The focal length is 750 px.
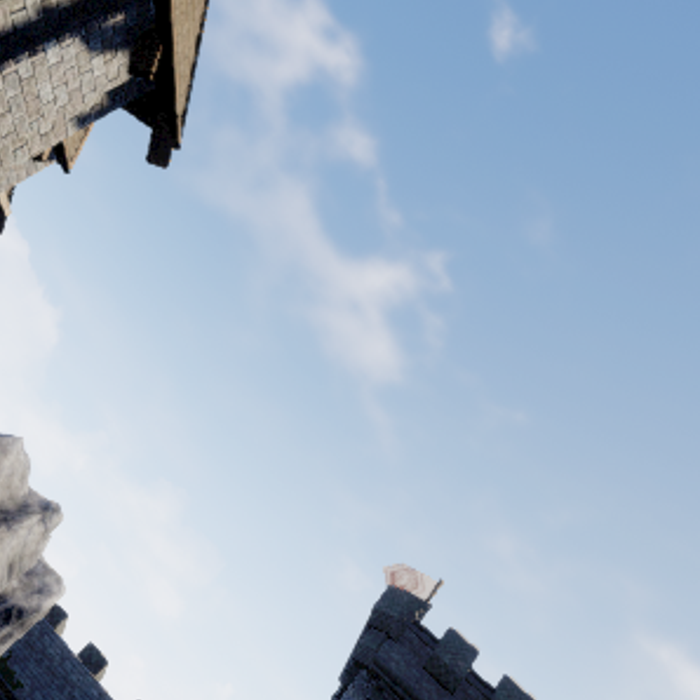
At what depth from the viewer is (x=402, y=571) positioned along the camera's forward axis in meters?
40.6

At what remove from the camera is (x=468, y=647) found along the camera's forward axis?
31710 mm

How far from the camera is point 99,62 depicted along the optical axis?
8221mm

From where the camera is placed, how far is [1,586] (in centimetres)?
880

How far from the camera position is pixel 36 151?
8581mm

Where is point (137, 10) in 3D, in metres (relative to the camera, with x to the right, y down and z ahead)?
(-2.53, -4.02, 8.18)

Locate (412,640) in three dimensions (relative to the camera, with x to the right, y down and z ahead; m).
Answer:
(2.22, 11.04, 32.05)

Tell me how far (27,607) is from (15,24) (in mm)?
7147

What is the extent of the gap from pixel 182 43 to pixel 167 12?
34.6 inches

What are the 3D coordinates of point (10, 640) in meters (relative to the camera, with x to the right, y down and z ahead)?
(-4.33, 3.56, 9.81)

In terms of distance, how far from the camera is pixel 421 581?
3999cm

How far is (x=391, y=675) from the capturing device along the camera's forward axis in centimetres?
3128

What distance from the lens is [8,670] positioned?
32.4m

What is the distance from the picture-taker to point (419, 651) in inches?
1254
